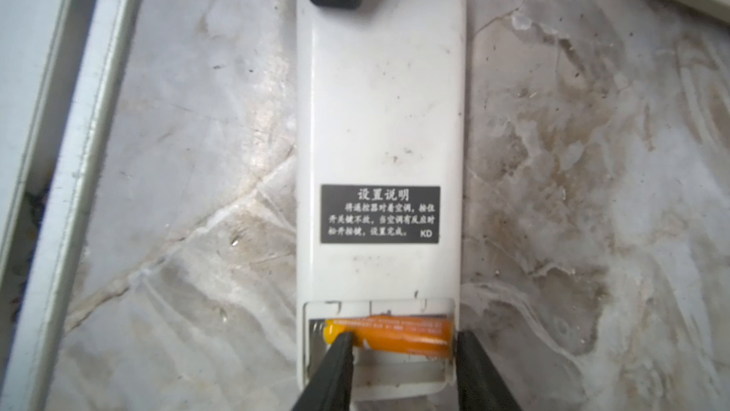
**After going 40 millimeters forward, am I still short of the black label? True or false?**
false

